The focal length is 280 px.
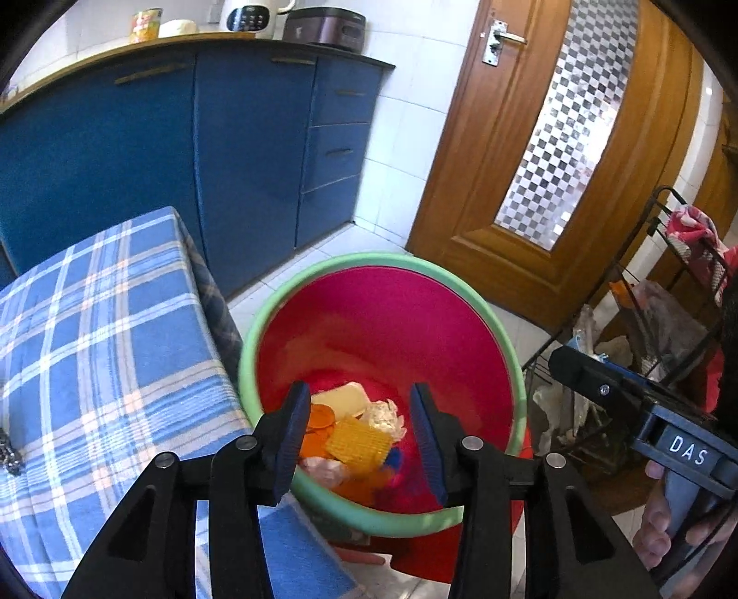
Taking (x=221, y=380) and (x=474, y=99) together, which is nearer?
(x=221, y=380)

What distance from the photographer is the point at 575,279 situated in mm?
870

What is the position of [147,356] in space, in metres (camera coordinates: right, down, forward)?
(-0.142, 0.027, 0.147)

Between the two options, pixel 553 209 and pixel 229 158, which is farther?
pixel 553 209

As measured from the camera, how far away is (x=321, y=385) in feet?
1.365

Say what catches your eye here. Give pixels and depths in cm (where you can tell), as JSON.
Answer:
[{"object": "blue plaid cloth", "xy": [92, 350]}, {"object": "wooden door", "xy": [554, 161], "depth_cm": 67.6}, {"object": "wire rack", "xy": [669, 322]}]

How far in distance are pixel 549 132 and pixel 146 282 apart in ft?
3.442

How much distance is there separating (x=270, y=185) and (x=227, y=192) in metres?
0.160

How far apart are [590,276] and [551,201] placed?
331 millimetres

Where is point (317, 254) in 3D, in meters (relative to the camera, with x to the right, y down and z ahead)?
(-0.184, -0.246, 1.134)

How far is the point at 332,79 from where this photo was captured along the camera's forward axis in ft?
2.132

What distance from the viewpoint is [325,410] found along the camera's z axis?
37.1 centimetres

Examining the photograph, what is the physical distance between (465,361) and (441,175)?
0.797 m

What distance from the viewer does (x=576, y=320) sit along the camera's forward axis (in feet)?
2.128

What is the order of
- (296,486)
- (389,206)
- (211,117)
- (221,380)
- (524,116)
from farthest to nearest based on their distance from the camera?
(389,206) > (524,116) > (211,117) > (221,380) > (296,486)

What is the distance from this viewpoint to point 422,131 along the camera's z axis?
916 millimetres

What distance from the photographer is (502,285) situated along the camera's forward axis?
1.040 metres

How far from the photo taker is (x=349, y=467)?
1.042ft
